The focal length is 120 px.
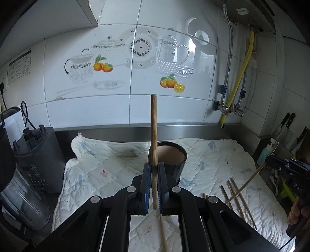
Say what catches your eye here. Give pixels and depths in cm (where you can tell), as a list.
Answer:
- wooden chopstick [154,136]: 11.0 cm
- quilted cloth [108,169]: 37.1 cm
- black round holder [171,162]

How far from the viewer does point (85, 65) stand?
0.283 meters

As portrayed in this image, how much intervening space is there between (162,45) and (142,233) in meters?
0.540

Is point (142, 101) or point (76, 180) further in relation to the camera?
point (142, 101)

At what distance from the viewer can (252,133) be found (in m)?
0.514

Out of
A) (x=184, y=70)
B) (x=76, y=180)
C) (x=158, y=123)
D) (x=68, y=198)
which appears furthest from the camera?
(x=158, y=123)

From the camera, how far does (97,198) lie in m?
0.067

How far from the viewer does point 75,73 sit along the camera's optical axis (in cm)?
28.3

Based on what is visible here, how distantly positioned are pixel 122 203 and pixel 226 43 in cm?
63.5

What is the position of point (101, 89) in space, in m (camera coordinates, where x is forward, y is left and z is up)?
(0.342, 0.174, 0.150)

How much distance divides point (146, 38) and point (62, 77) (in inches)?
12.01

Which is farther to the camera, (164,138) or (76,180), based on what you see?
(164,138)

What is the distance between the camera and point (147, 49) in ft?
1.030

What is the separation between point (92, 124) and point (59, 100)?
0.523 feet

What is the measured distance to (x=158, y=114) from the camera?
44.9cm

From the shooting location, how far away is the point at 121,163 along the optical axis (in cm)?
40.1

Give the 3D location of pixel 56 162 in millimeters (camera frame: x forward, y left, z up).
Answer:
(264, 304, -85)

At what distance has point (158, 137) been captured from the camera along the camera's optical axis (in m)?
0.468
